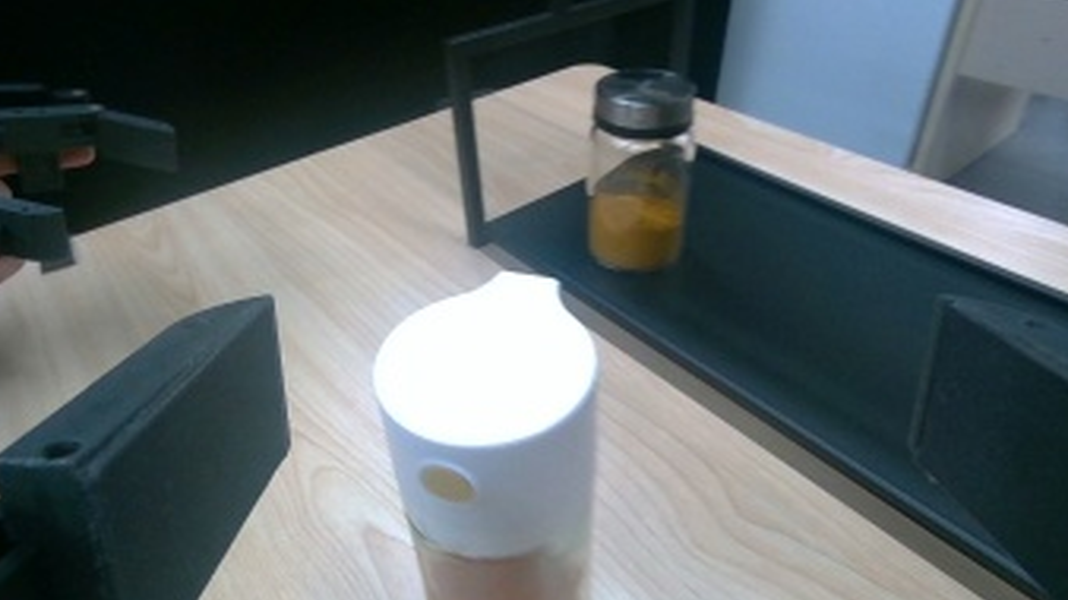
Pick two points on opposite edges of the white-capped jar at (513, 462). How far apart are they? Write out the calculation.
True size ≈ 6.5 cm
Edges: (393, 462), (595, 462)
Apparent size = 595 - 393 = 202 px
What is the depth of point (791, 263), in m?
0.45
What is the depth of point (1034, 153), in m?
1.92
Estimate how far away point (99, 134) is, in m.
0.42
